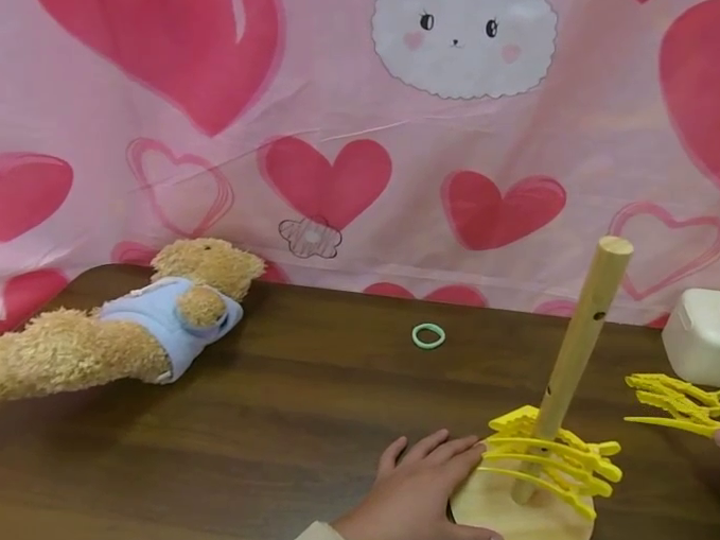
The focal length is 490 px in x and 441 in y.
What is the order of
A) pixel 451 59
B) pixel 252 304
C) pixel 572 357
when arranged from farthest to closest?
1. pixel 252 304
2. pixel 451 59
3. pixel 572 357

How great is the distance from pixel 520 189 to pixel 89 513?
562mm

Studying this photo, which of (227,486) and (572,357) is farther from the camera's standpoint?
(227,486)

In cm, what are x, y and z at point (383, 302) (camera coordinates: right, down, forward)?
(3.5, 5.1, 70.1)

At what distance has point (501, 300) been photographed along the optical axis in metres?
0.708

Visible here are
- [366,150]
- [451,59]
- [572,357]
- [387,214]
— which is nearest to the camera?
[572,357]

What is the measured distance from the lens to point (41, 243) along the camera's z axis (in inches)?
26.99

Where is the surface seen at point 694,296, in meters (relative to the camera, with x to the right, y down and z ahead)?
(0.430, 0.039, 0.580)

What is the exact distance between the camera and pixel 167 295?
1.935ft

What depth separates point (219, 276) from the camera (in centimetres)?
63.1

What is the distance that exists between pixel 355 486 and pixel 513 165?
0.416 meters

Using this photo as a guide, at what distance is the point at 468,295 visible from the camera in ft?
2.333

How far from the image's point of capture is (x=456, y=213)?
0.611 metres

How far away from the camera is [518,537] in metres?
0.435

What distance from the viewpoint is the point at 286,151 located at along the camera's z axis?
1.943 feet

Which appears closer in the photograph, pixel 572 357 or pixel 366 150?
pixel 572 357

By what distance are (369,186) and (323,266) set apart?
173 millimetres

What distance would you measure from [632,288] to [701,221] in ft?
0.437

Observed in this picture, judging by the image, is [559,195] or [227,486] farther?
[559,195]

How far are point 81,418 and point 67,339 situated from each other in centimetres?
15.9

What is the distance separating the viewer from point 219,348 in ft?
2.144

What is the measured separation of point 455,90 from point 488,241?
0.230 m

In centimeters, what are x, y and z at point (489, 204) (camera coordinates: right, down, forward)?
(16.2, -9.0, 59.3)
